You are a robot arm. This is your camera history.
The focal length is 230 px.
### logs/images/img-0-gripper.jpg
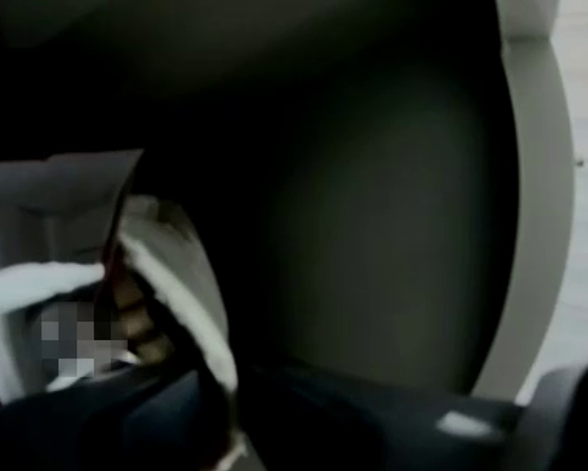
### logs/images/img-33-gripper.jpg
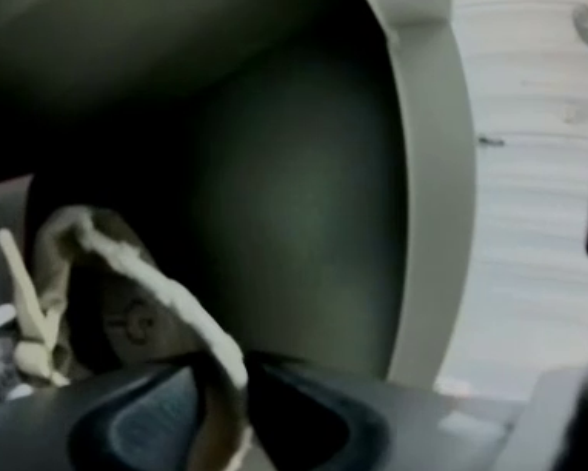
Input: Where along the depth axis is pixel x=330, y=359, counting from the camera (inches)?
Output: 4.8in
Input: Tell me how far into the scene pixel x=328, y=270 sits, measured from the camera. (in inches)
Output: 4.3in
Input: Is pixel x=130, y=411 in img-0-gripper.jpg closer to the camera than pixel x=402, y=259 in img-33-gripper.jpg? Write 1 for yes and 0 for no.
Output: 1
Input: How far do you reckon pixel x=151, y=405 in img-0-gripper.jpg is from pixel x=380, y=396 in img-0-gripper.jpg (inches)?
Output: 2.7in
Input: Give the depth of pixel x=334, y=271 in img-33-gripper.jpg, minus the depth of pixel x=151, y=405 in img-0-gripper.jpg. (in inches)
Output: 2.3in
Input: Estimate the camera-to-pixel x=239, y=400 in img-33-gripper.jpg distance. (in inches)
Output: 3.5in
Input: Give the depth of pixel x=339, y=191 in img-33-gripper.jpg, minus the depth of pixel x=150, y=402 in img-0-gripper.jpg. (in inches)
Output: 1.8in
